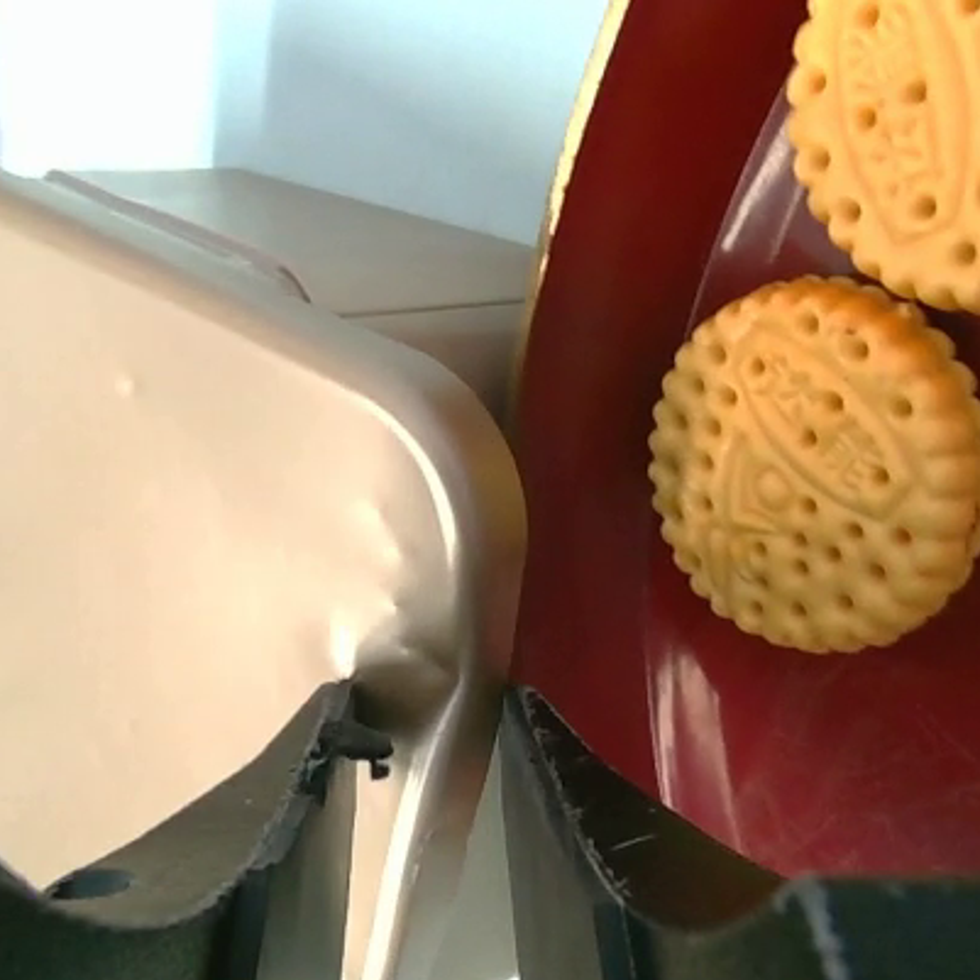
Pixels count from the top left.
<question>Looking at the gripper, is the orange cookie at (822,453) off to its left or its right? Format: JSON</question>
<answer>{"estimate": "right"}</answer>
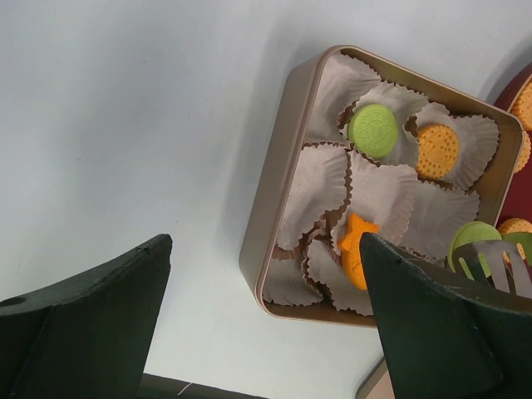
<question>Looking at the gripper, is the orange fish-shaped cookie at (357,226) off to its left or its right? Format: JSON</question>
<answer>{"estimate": "right"}</answer>
